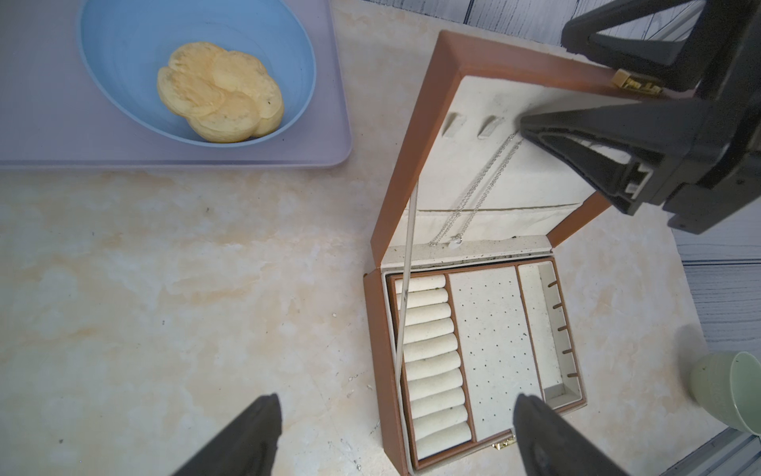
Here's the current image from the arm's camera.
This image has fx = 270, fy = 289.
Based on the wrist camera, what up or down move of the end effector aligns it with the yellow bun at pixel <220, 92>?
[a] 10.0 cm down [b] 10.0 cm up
[b] 10.0 cm up
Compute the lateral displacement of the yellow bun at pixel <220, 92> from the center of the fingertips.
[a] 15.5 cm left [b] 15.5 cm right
[a] 15.5 cm left
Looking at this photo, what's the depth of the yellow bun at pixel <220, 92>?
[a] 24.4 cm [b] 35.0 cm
[a] 24.4 cm
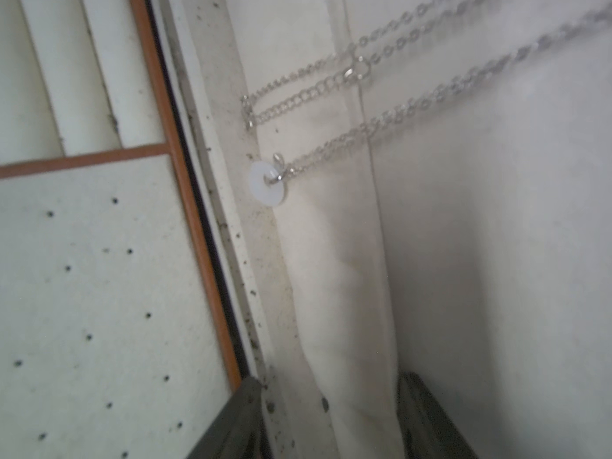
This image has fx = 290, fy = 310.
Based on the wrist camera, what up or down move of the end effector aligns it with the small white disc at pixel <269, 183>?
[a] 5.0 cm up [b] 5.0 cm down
[a] 5.0 cm up
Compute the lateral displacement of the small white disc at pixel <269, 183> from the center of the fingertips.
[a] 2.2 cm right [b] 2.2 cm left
[b] 2.2 cm left
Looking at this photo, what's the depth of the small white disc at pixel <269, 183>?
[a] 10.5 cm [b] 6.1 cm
[a] 10.5 cm
